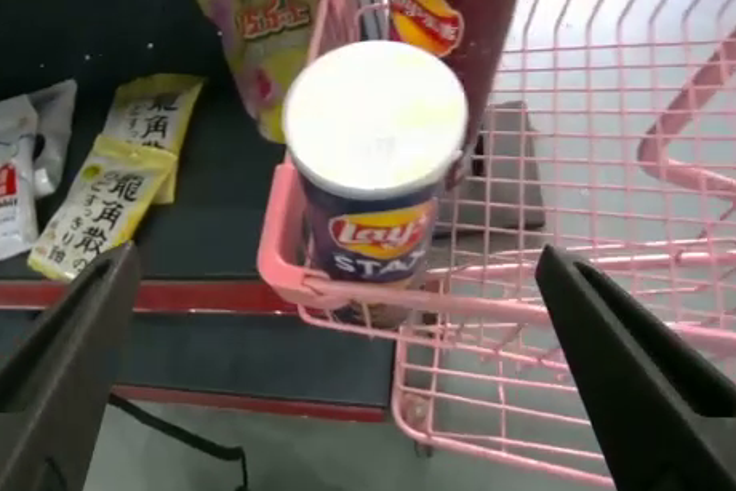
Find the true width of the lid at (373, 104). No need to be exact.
6 cm.
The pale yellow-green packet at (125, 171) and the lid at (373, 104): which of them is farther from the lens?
The pale yellow-green packet.
